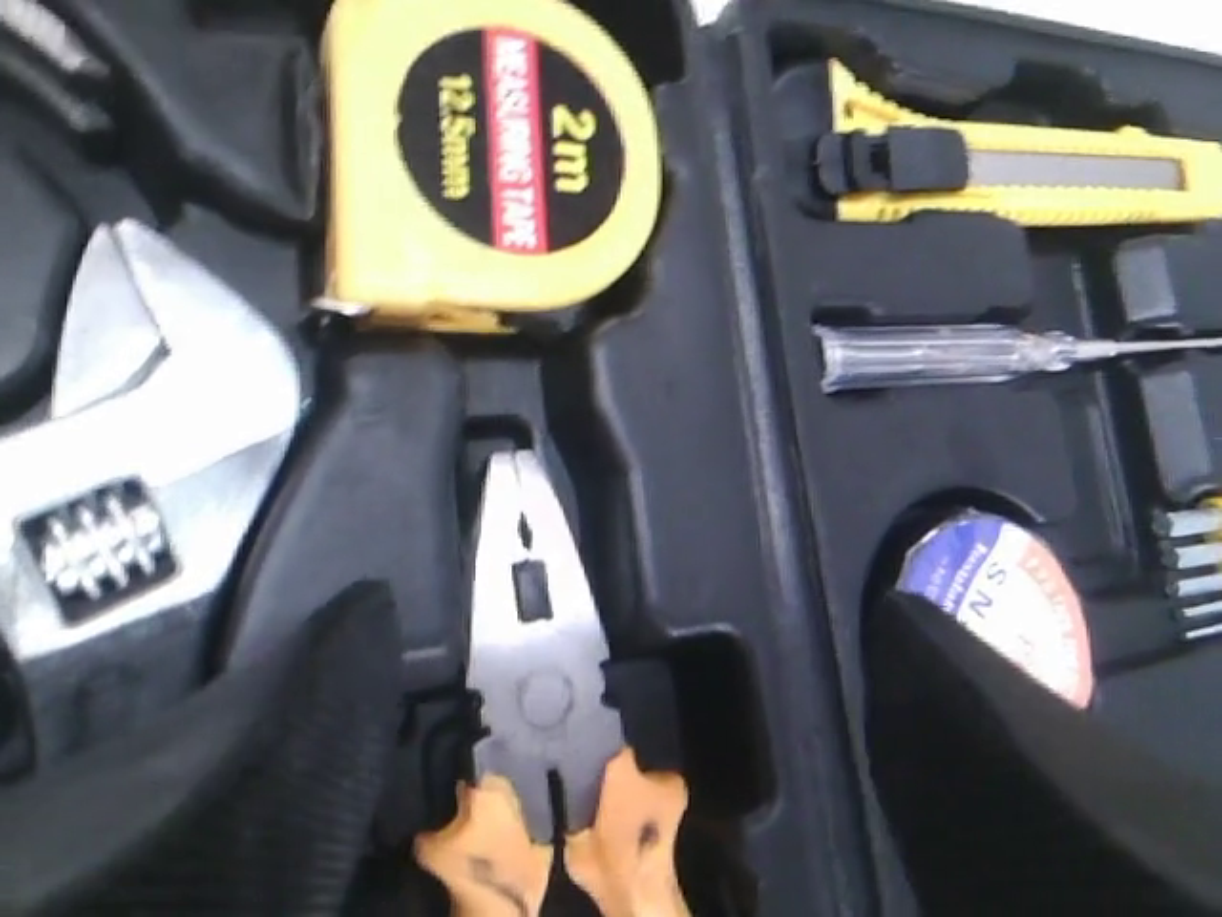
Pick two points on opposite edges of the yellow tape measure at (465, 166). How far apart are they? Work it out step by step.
Physical span ≈ 5.7 cm
Edges: (331, 166), (659, 166)
Apparent span = 659 - 331 = 328 px
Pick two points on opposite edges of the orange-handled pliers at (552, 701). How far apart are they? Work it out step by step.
Physical span ≈ 6.0 cm
Edges: (552, 488), (552, 860)
Apparent span = 860 - 488 = 372 px
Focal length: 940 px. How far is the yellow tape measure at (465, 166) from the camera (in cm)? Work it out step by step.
Distance = focal length · physical span / apparent span = 940 · 5.7 / 328 = 16.3 cm
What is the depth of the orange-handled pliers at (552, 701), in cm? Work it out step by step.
Distance = focal length · physical span / apparent span = 940 · 6.0 / 372 = 15.2 cm
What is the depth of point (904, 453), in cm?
19.1
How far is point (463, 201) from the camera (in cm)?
15.4
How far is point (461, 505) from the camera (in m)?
0.17
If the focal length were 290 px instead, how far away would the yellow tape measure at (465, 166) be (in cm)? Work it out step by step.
Distance = focal length · physical span / apparent span = 290 · 5.7 / 328 = 5.0 cm
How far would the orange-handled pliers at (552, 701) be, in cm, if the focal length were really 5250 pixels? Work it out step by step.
Distance = focal length · physical span / apparent span = 5250 · 6.0 / 372 = 84.7 cm
